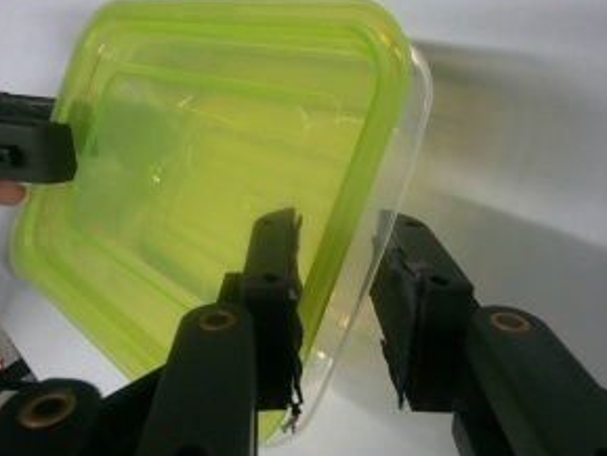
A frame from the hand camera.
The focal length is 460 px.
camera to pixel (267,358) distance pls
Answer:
About 7.5 centimetres.
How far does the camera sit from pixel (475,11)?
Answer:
About 14.5 centimetres.
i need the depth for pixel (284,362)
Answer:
About 7.5 centimetres.
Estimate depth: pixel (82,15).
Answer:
About 30.2 centimetres.
